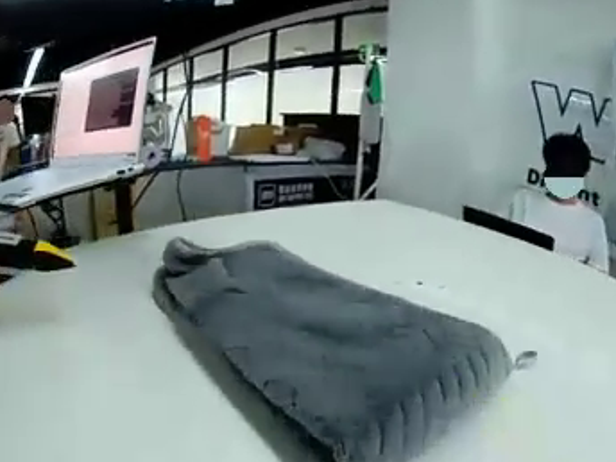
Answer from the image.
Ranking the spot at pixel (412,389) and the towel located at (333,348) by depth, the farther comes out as the towel located at (333,348).
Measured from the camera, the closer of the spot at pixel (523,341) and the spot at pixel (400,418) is the spot at pixel (400,418).
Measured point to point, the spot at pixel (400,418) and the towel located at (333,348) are 7.7 centimetres apart.
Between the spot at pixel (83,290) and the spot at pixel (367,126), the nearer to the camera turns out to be the spot at pixel (83,290).
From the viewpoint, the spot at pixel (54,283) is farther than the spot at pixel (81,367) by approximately 17.6 centimetres.
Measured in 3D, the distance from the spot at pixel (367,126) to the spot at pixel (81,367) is 245.9 centimetres.
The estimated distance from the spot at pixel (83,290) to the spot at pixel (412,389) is 41.9 centimetres.
